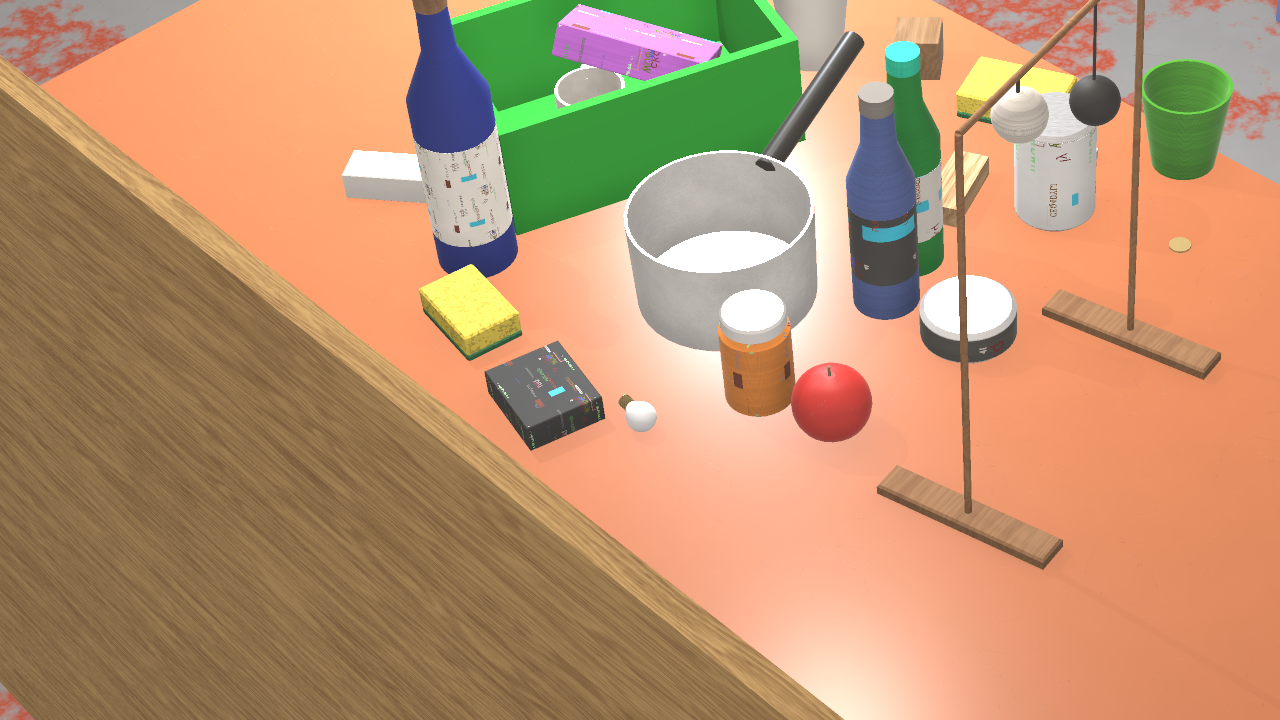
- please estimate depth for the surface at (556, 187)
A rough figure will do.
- Close to 243 cm.
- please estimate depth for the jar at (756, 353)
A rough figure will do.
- Close to 218 cm.
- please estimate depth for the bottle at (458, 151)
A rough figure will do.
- Close to 231 cm.
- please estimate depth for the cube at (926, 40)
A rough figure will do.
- Close to 254 cm.
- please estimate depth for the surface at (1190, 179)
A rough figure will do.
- Close to 241 cm.
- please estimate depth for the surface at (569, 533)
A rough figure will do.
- Close to 142 cm.
